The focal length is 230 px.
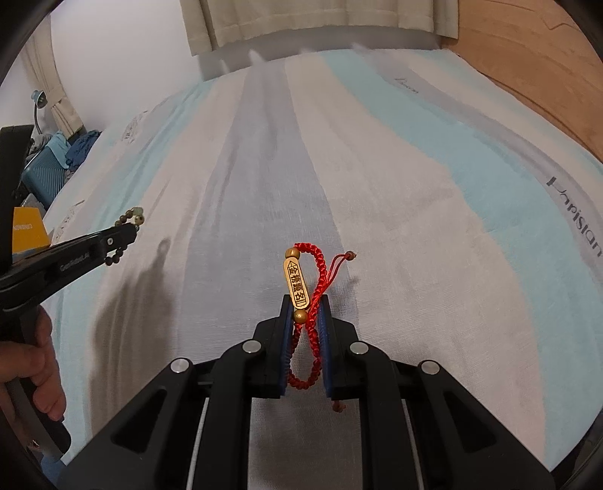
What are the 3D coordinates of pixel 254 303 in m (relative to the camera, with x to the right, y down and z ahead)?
(-0.041, 0.044, 0.170)

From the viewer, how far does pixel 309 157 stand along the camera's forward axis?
285 millimetres

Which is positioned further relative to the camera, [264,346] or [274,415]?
[274,415]

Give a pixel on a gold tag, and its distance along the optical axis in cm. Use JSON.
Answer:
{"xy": [296, 282], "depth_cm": 11.8}

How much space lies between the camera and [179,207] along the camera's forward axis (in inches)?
10.42

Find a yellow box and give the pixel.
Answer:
[27, 230]

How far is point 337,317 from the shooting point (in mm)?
155

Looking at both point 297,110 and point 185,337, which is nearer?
point 185,337

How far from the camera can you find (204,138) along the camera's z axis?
0.411m

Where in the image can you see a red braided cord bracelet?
[319, 286]

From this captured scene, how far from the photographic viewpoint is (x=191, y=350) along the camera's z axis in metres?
0.151

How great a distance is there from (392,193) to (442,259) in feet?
0.285

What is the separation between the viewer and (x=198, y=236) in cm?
22.2

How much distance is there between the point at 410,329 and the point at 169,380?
0.474 feet

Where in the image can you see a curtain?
(302, 23)

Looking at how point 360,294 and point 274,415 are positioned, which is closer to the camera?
point 274,415

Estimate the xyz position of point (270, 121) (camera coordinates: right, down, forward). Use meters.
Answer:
(-0.074, -0.242, 0.400)

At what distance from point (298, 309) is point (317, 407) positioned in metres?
0.072

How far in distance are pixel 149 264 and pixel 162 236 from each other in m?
0.038

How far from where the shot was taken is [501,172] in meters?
0.218

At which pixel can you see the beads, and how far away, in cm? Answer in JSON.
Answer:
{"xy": [139, 219], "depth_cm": 17.6}

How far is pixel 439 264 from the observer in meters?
0.167
